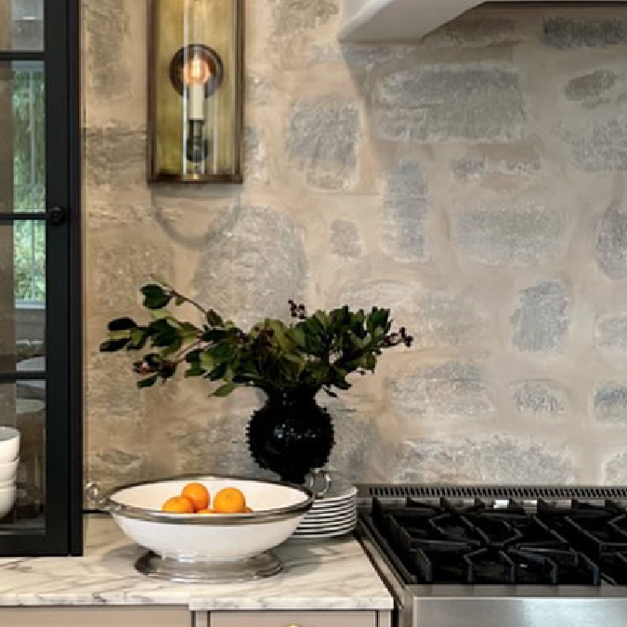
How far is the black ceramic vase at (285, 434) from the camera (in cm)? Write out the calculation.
Edges: (291, 394), (291, 483)
Physical span ≈ 15.7 cm
Span in pixels = 483 − 394 = 89 px
Focal length ≈ 1420 px
Depth = focal length × physical span ÷ span in pixels = 1420 × 15.7 ÷ 89 = 250.5 cm
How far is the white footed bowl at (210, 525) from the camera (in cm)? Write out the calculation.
Edges: (106, 507), (303, 518)
Physical span ≈ 30.9 cm
Span in pixels = √((303 − 106)² + (518 − 507)²) = 197 px
Depth = focal length × physical span ÷ span in pixels = 1420 × 30.9 ÷ 197 = 222.7 cm
